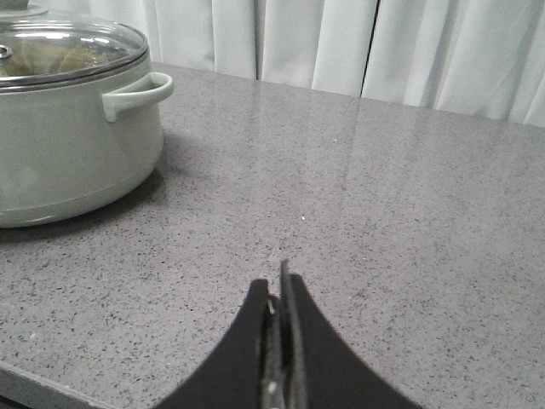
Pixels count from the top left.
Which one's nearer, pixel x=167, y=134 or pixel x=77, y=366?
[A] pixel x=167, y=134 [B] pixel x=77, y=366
B
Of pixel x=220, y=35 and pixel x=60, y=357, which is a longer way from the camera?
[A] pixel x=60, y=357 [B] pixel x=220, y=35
B
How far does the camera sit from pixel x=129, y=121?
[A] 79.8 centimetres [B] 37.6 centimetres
B
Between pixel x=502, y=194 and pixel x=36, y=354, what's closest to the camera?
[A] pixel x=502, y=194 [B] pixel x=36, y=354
B
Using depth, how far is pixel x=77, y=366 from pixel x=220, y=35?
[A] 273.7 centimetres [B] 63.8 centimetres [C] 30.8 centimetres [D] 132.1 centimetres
B
